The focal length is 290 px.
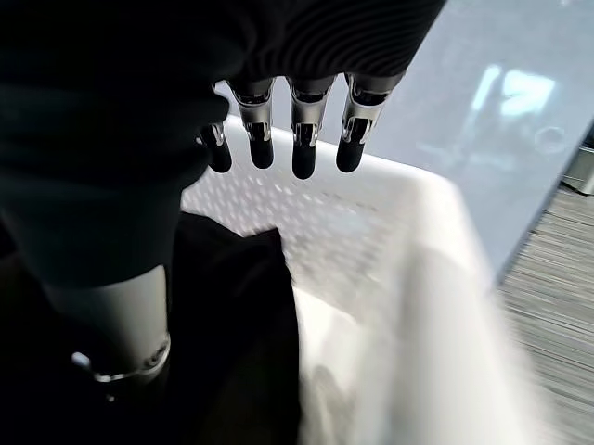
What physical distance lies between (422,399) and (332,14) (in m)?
0.137

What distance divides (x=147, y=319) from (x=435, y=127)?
1.655ft

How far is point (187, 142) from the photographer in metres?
0.067

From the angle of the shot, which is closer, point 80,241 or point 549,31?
point 80,241

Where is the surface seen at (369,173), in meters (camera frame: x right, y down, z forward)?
(0.075, -0.054, 0.255)

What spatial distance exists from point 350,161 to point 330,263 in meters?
0.173

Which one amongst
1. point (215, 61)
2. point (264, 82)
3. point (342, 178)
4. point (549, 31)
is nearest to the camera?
point (215, 61)

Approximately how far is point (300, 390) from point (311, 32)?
11.5cm

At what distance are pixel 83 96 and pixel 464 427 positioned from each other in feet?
0.476

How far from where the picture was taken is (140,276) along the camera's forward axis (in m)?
0.075

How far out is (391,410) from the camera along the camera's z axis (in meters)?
0.131

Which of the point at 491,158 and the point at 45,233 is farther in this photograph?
the point at 491,158

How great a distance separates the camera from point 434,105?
44.9 cm

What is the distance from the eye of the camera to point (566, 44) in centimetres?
38.2

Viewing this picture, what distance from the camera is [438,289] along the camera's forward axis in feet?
0.514

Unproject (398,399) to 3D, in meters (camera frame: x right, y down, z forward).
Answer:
(0.051, 0.072, 0.130)

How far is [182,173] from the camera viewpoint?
68 mm

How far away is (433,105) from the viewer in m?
0.450

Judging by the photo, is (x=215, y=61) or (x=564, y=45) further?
(x=564, y=45)

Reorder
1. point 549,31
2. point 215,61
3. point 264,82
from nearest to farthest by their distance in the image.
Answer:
point 215,61
point 264,82
point 549,31

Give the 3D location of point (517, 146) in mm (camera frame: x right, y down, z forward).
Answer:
(349, -133, 438)

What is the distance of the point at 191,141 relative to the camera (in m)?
0.068

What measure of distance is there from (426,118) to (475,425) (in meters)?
0.461
